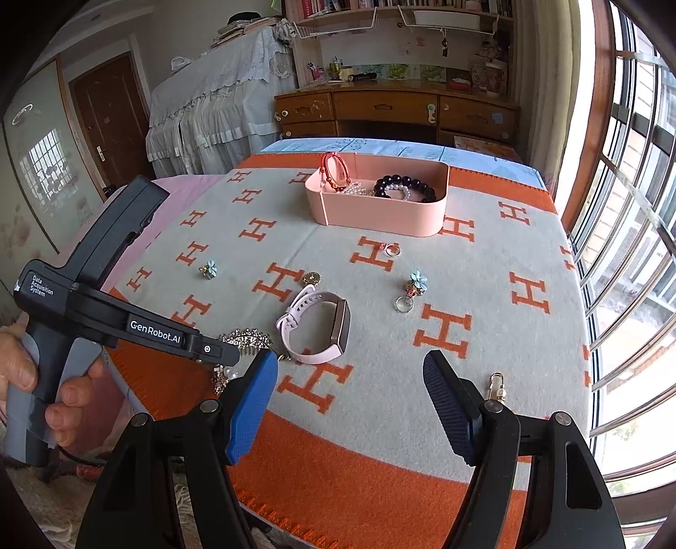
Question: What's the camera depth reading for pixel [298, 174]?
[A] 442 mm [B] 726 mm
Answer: A

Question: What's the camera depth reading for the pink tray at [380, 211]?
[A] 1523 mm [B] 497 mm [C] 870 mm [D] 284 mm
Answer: D

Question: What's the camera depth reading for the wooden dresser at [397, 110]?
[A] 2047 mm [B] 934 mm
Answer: B

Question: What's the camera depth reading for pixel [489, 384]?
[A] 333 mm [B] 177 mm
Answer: B

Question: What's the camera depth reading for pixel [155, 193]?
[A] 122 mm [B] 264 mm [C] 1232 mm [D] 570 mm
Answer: A

